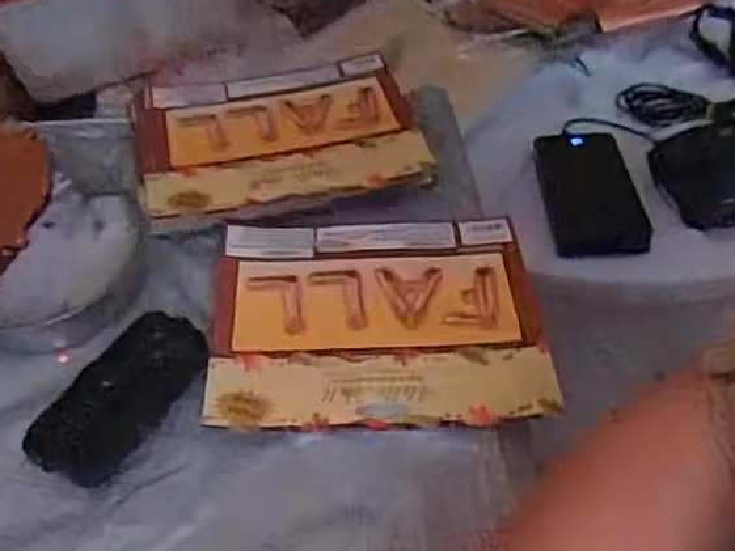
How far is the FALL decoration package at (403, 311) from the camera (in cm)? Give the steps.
Edges: (210, 329), (542, 324)
Physical size ≈ 20.0 cm
Size in the image = √((542 - 210)² + (329 - 324)²) = 332 px
Focal length ≈ 800 px
Depth = focal length × physical size / size in the image = 800 × 20.0 / 332 = 48.2 cm
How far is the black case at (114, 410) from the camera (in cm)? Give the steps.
Edges: (188, 319), (52, 473)
Physical size ≈ 11.5 cm
Size in the image = √((188 - 52)² + (473 - 319)²) = 205 px
Depth = focal length × physical size / size in the image = 800 × 11.5 / 205 = 44.9 cm
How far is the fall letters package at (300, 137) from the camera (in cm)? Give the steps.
Edges: (137, 163), (415, 122)
Physical size ≈ 20.9 cm
Size in the image = √((415 - 137)² + (163 - 122)²) = 281 px
Depth = focal length × physical size / size in the image = 800 × 20.9 / 281 = 59.5 cm
